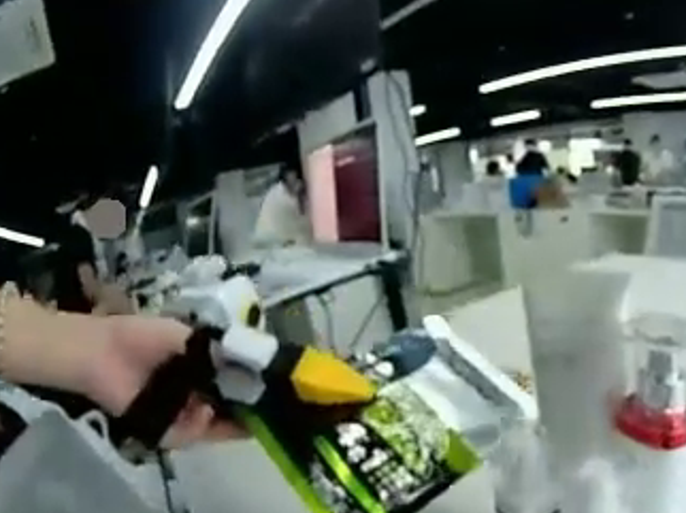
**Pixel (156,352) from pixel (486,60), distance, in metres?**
5.2 metres

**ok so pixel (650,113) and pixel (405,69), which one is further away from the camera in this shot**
pixel (405,69)

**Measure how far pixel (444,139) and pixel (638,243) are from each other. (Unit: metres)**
3.2 metres

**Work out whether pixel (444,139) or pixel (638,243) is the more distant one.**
pixel (444,139)

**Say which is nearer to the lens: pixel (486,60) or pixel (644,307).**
pixel (644,307)

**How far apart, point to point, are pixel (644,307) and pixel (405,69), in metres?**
4.8 metres

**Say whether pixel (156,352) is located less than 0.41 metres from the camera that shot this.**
yep

